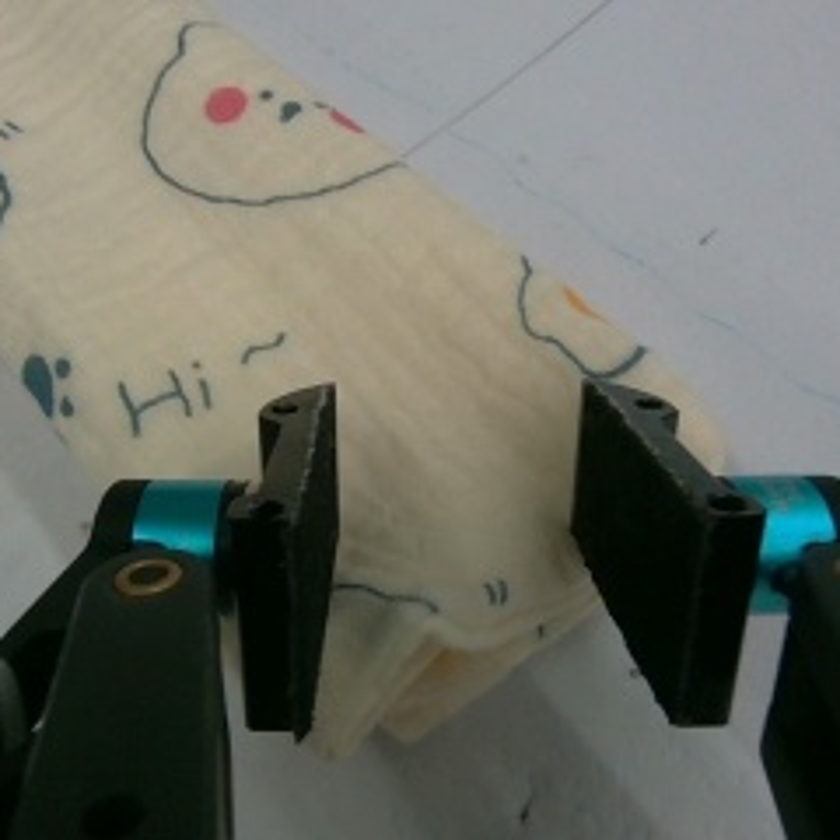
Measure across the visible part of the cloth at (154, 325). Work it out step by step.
True size ~ 8.5 cm
Edge pixels: (21, 484), (334, 112)
Size in the image = sqrt((334 - 21)**2 + (484 - 112)**2) = 486 px
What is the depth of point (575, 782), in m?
0.103
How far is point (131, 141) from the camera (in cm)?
13.3
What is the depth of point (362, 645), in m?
0.085
